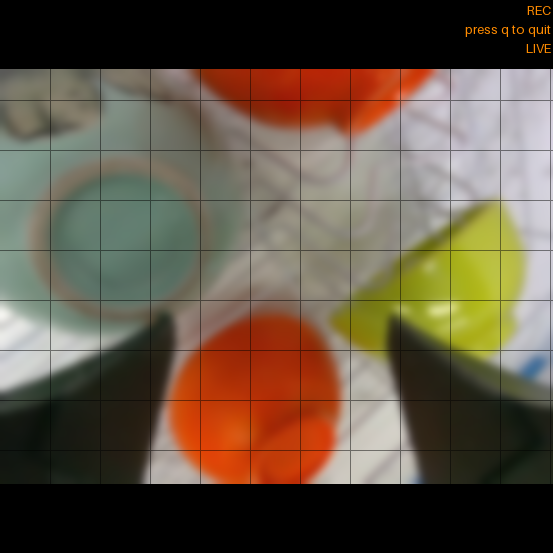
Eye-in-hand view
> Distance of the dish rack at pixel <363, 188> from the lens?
25.8 centimeters
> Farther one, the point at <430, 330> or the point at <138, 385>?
The point at <430, 330>
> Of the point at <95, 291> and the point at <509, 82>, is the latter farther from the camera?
Yes
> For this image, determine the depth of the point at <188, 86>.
18.9 centimeters
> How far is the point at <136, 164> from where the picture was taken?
10.9 centimeters
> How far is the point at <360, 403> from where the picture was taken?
33.5 centimeters
